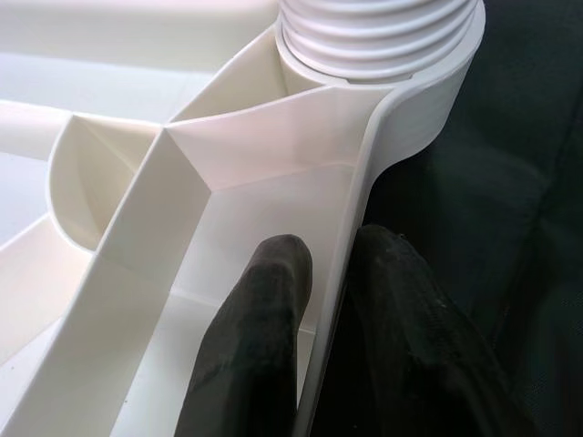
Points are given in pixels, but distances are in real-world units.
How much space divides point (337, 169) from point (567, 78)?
0.344 feet

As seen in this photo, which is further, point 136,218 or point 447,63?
point 136,218

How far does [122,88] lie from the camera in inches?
8.06

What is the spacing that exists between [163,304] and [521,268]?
0.430ft

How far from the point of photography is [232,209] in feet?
0.514

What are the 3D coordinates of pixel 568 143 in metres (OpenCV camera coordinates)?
(0.105, -0.028, 0.141)

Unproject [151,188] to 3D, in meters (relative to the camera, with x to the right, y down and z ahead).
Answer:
(-0.053, -0.010, 0.134)

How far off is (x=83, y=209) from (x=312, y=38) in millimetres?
107

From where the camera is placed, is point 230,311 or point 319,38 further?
point 319,38

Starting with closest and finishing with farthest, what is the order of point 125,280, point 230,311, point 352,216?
1. point 230,311
2. point 352,216
3. point 125,280

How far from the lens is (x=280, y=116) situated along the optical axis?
0.124 meters

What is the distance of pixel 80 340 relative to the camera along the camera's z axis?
11.0cm

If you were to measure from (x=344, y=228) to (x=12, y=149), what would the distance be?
19.5cm

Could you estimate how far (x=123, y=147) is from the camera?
154 millimetres

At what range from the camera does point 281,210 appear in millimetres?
149

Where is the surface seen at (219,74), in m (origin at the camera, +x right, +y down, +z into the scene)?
(-0.030, -0.057, 0.146)

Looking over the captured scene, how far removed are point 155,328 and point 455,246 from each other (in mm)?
116

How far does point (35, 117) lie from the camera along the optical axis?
6.58 inches

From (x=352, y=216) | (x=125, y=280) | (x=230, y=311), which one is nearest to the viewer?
(x=230, y=311)

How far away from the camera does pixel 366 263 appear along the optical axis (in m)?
0.079

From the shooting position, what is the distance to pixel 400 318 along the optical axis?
6.3cm

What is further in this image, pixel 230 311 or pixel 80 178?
pixel 80 178

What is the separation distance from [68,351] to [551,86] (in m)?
0.203
